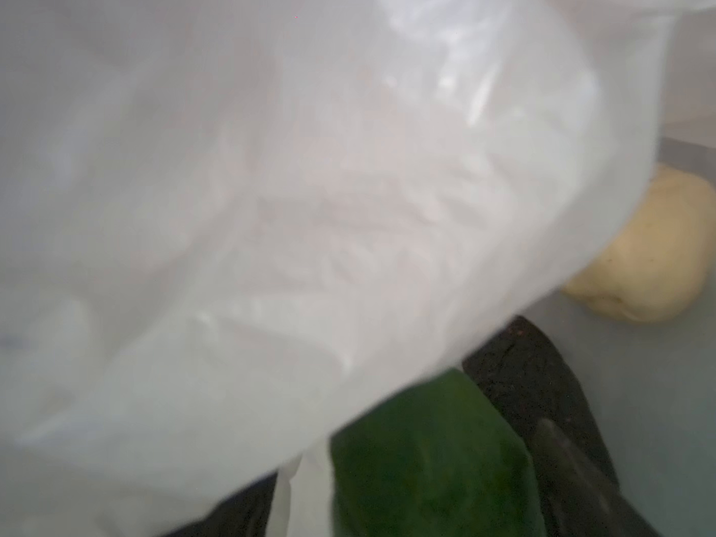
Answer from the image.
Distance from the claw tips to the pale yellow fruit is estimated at 120 mm.
